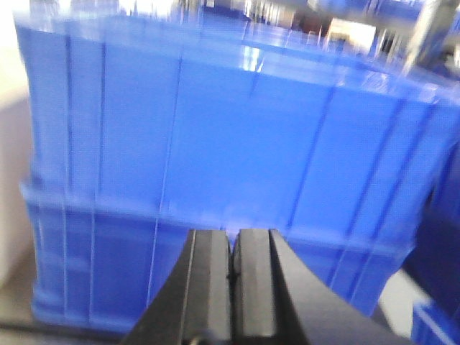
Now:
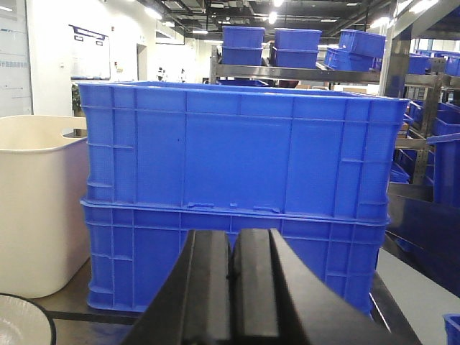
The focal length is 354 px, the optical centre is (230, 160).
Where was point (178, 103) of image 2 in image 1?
[168, 71]
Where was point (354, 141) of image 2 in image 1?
[396, 152]
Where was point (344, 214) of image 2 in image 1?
[363, 236]
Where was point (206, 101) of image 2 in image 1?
[209, 74]
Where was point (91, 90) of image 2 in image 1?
[36, 38]
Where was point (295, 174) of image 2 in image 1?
[312, 183]
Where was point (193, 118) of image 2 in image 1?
[188, 95]
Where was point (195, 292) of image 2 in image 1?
on the gripper
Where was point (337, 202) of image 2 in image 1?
[357, 221]
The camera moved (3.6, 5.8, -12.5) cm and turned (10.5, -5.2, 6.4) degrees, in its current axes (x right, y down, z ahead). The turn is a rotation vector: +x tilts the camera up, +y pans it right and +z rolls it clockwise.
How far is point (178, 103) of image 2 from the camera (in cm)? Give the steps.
In image 1: (168, 71)
Lens distortion: small
Corrected for the turn = (168, 71) rotated by (-10.5, 5.2, -6.4) degrees = (196, 144)
Disparity in y = 144 - 103 = 41 px
Pixels from centre = 144 - 160 = -16 px
Depth = (focal length * move down - pixels from centre * move ahead) / disparity = (354 * 5.8 - (-16) * (-12.5)) / 41 = (2053.2 - 200) / 41 = 1853.2 / 41 = 45.2 cm
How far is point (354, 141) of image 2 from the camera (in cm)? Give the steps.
In image 1: (396, 152)
Lens distortion: small
Corrected for the turn = (396, 152) rotated by (-10.5, 5.2, -6.4) degrees = (440, 197)
Disparity in x = 440 - 354 = 86 px
Pixels from centre = 440 - 230 = 210 px
Depth = (focal length * move right - pixels from centre * move ahead) / disparity = (354 * 3.6 - 210 * (-12.5)) / 86 = (1274.4 - (-2625)) / 86 = 3899.4 / 86 = 45.3 cm
